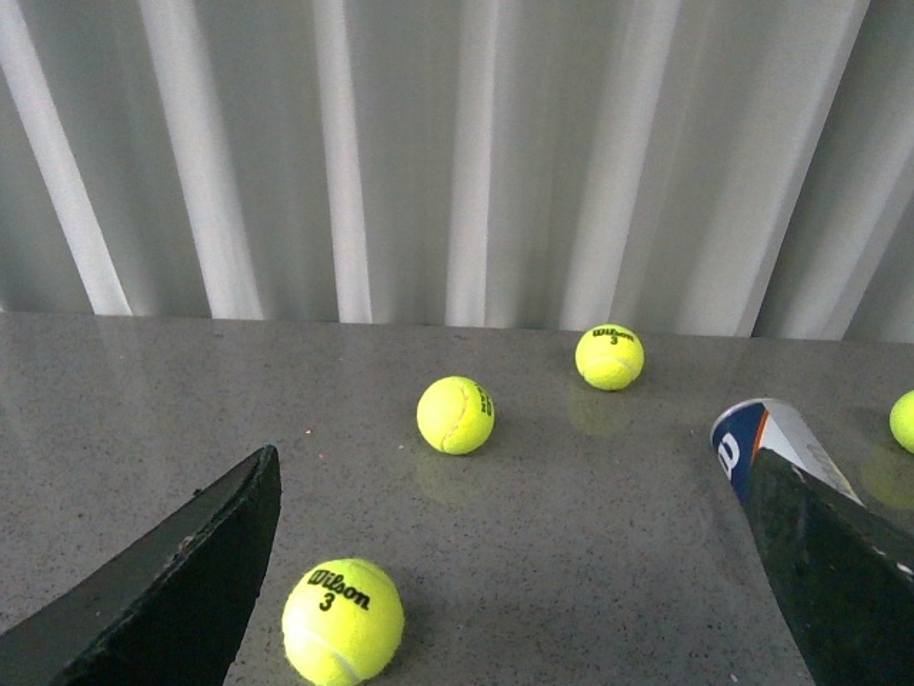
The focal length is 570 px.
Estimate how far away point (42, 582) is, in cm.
37.6
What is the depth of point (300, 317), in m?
0.73
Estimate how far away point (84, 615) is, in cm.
6.2
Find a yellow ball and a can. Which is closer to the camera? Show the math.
Yellow ball: pixel (344, 620), depth ≈ 30.1 cm
Can: pixel (753, 425), depth ≈ 41.9 cm
Depths: 30.1 < 41.9
Answer: yellow ball
